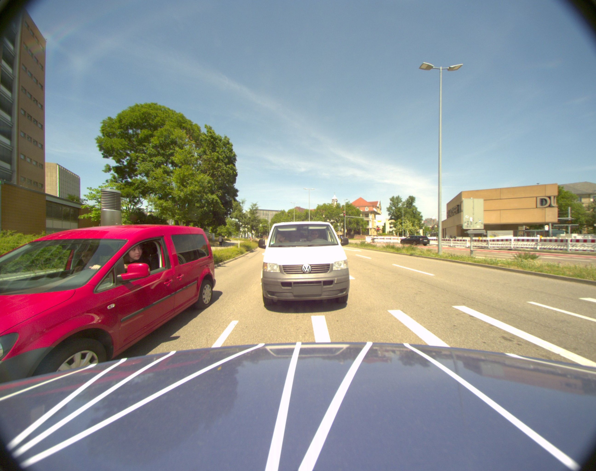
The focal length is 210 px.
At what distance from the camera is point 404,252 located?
1542 cm

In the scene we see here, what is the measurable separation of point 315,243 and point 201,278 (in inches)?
117

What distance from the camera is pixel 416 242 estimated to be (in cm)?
2959

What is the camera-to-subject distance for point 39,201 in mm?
16781

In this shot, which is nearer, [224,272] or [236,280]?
[236,280]

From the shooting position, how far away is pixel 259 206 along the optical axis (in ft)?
106

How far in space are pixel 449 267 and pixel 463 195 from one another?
2627 cm

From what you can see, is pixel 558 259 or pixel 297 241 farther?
pixel 558 259

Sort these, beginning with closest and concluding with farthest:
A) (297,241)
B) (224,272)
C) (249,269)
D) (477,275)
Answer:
(297,241), (477,275), (224,272), (249,269)

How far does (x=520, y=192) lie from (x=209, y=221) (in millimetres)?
43386

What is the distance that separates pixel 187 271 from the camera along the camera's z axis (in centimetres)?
397

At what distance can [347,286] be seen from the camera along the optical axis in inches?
160

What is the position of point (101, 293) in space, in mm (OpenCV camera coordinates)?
(-2161, 604, 2290)

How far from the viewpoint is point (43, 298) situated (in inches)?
89.7

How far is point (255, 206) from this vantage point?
32584mm

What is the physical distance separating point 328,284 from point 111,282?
10.2 ft

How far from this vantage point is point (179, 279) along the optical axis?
142 inches

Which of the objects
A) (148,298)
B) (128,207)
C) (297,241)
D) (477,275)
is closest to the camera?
(148,298)

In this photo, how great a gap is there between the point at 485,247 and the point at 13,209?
40.8m

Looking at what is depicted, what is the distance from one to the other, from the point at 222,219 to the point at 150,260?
105ft

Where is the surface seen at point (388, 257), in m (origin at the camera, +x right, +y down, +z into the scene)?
(6.31, 1.37, 14.81)

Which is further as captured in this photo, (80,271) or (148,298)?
(80,271)

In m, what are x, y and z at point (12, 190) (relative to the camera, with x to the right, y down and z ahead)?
(-19.65, -3.24, 14.36)
